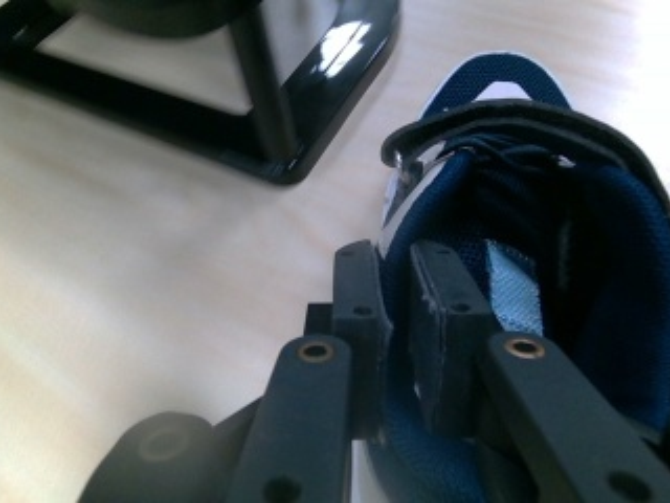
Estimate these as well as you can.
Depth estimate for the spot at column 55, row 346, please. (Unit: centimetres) 20 centimetres.
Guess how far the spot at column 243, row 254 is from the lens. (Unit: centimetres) 21 centimetres.
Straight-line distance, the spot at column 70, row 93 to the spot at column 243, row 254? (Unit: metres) 0.16 metres.
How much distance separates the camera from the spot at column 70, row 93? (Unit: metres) 0.27 metres.
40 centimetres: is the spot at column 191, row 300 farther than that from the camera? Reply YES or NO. NO.
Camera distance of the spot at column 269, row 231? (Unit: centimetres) 22 centimetres.
